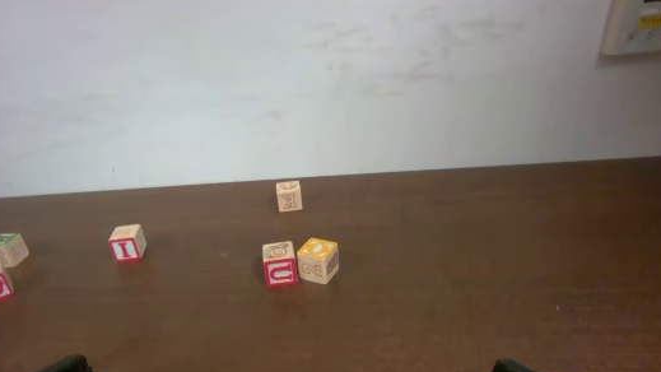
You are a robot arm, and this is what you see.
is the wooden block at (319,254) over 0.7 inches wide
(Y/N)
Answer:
Y
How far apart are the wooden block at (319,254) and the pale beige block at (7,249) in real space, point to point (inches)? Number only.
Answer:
14.6
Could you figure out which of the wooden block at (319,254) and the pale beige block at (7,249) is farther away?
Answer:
pale beige block
